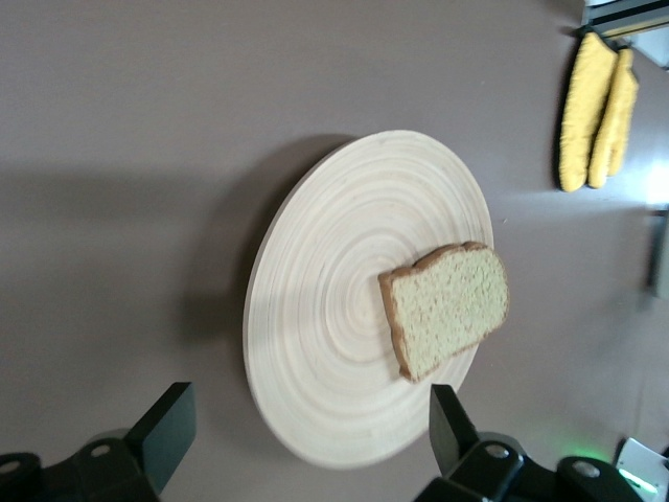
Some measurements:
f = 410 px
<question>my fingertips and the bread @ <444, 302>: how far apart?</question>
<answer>27.7 centimetres</answer>
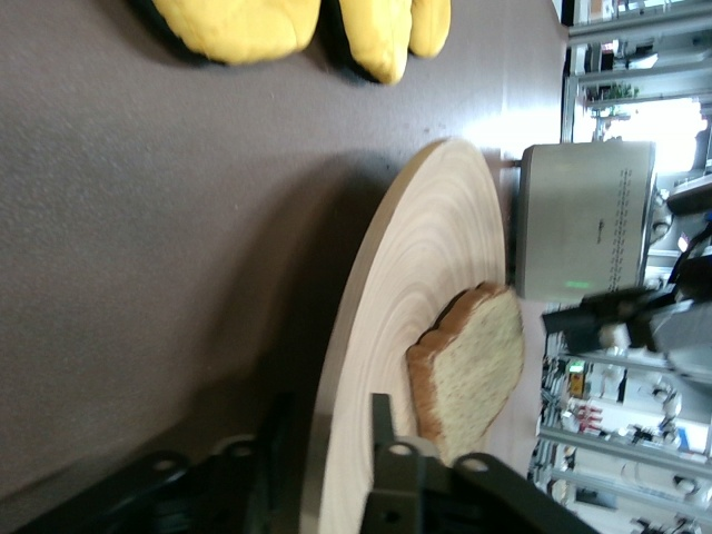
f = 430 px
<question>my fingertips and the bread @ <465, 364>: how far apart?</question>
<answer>16.8 centimetres</answer>
